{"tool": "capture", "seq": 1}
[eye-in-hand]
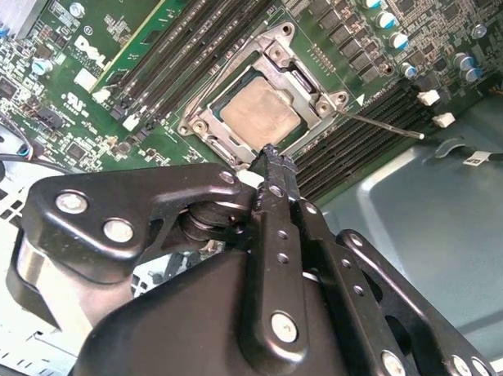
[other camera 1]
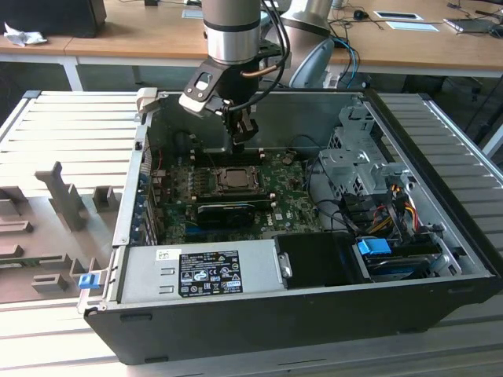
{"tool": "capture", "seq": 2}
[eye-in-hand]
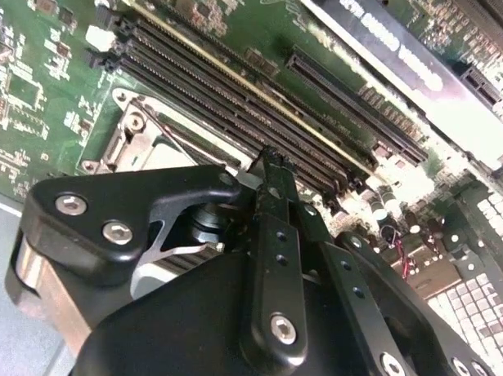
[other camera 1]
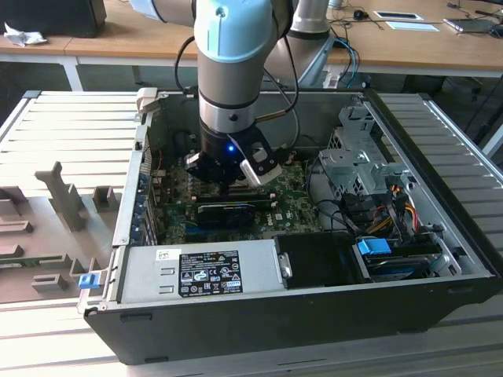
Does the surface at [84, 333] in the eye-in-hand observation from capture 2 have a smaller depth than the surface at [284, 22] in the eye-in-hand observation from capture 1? Yes.
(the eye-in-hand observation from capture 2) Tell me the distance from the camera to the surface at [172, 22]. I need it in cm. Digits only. 13.6
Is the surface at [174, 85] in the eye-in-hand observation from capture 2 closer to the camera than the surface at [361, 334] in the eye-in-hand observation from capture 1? No.
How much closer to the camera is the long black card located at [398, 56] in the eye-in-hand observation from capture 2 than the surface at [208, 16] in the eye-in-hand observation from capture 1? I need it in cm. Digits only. 10.5
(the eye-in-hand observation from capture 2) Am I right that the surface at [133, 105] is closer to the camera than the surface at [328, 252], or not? No.
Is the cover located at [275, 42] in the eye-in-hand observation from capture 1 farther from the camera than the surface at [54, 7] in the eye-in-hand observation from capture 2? Yes.
